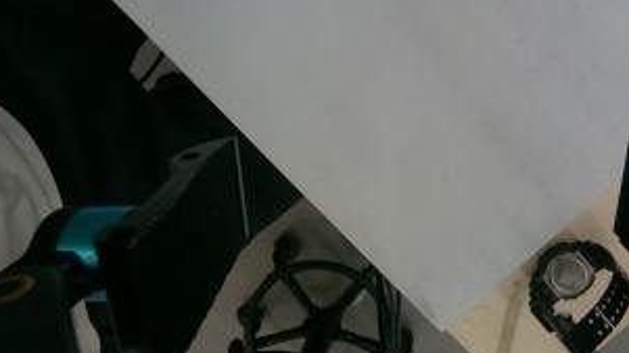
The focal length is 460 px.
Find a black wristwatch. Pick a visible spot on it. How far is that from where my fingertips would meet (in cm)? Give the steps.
Where the fingertips would meet: at (417, 157), depth ≈ 11.2 cm
Black wristwatch: at (575, 283), depth ≈ 39.8 cm
Forward = object depth - fingertip depth = 39.8 - 11.2 = 28.6 cm
Right of the fingertips ≈ 16.2 cm
Down from the fingertips ≈ 12.7 cm
Total distance = √(forward² + right² + down²) = √(28.6² + 16.2² + 12.7²) = 35.2 cm
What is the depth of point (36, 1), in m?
0.444
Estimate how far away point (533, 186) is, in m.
0.390
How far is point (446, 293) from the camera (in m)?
0.403
